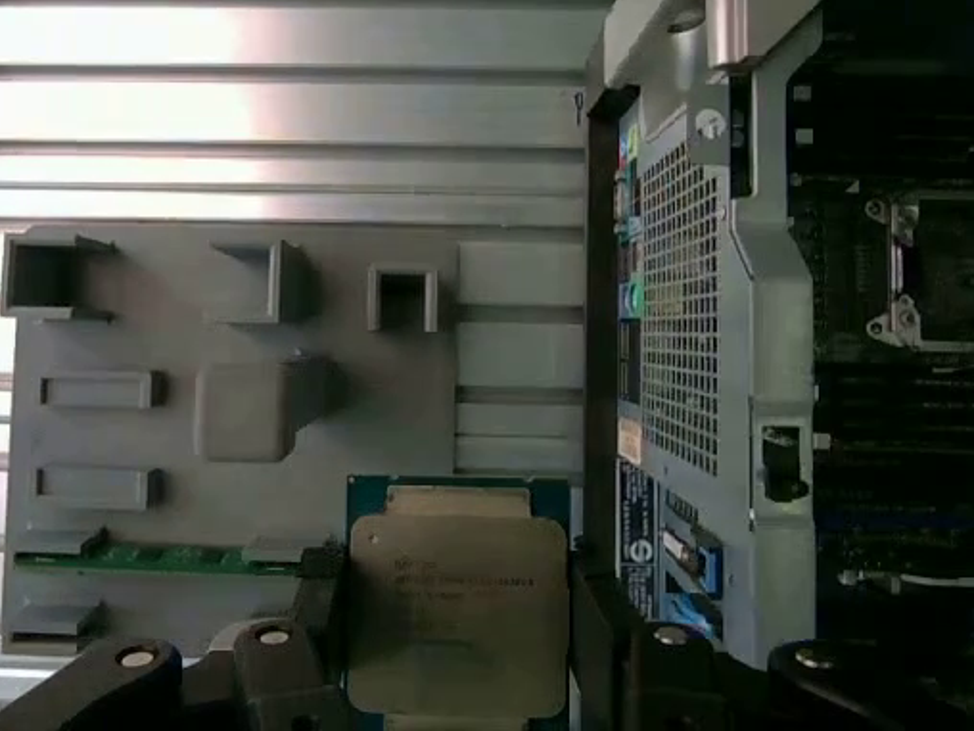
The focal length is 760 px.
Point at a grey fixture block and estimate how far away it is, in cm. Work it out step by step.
Location: (71, 486)
Edges: (35, 486), (157, 490)
Apparent size = sqrt((157 - 35)**2 + (490 - 486)**2) = 122 px
Actual size ~ 6.0 cm
Distance from the camera = focal length * actual size / apparent size = 760 * 6.0 / 122 = 37.4 cm
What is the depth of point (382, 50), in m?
0.39
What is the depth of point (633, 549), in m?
0.35
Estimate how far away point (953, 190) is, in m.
0.35
